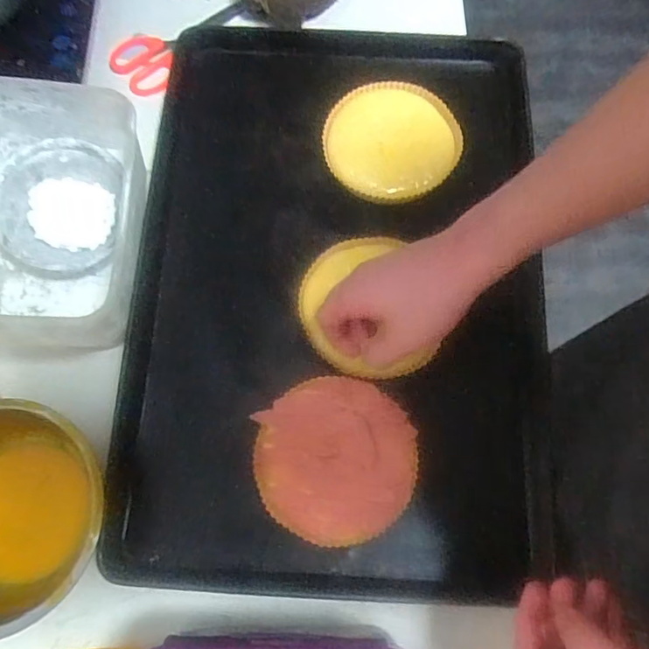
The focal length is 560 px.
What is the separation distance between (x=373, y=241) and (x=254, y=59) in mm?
278

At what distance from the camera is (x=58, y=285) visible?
569 millimetres

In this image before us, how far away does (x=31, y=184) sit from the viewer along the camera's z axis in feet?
1.91

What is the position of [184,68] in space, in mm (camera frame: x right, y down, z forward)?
(-158, -288, 626)

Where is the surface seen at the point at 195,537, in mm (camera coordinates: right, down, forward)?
(-119, 197, 515)

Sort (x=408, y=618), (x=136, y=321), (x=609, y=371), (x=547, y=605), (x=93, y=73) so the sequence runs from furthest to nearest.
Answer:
(x=93, y=73) > (x=136, y=321) > (x=408, y=618) > (x=609, y=371) > (x=547, y=605)

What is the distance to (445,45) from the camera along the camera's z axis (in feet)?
2.13

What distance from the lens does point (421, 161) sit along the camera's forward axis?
613mm

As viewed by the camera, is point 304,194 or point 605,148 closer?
point 605,148

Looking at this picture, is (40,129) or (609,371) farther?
(40,129)

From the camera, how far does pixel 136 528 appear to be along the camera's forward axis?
0.51 m

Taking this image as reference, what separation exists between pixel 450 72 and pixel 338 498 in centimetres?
51.1

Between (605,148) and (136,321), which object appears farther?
(136,321)

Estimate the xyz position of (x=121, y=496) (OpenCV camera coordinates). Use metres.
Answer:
(-0.188, 0.159, 0.516)

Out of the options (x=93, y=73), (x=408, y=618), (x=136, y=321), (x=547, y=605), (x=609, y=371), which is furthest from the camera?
(x=93, y=73)

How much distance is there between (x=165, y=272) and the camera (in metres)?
0.56

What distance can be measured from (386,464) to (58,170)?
451 mm

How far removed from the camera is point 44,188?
58.3cm

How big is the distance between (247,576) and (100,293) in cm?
31.3

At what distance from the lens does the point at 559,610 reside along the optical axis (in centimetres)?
36.4

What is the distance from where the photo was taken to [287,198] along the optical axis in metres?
0.59

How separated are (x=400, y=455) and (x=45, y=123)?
47.5 cm

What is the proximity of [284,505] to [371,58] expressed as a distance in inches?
20.26
